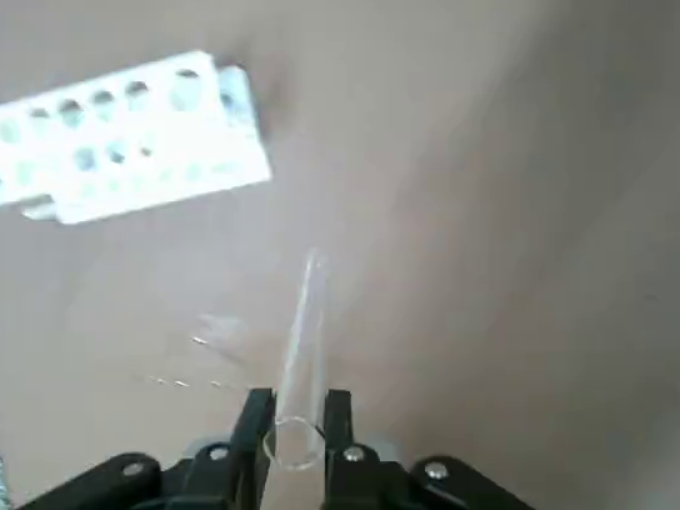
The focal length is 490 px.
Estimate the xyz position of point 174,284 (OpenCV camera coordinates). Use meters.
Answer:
(-0.168, 0.030, 0.486)

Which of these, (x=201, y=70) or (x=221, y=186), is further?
(x=221, y=186)

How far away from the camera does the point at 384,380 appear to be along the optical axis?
49.0cm

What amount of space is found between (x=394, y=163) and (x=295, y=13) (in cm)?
15.3

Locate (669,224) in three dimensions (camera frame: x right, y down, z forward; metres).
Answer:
(0.285, -0.027, 0.425)

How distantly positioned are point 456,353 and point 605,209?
18.6 cm

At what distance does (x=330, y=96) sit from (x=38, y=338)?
0.407 meters

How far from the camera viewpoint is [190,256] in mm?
477

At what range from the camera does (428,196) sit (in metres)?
0.439

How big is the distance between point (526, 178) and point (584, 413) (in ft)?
0.788

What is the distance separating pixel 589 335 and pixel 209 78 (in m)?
0.400

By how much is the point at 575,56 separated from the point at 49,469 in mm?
702

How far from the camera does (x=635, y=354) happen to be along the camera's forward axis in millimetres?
457

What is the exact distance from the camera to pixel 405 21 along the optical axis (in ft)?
1.327

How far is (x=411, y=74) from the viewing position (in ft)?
1.359

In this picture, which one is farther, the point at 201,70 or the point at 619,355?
the point at 619,355

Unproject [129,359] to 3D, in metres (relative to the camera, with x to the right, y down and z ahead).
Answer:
(-0.227, 0.112, 0.514)

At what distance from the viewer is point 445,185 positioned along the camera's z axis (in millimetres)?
435

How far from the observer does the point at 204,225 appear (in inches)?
18.37

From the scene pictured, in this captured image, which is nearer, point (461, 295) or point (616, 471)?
point (461, 295)

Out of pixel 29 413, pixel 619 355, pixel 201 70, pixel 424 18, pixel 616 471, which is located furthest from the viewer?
pixel 29 413

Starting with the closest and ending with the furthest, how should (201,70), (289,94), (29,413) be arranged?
1. (201,70)
2. (289,94)
3. (29,413)

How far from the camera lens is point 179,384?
515mm
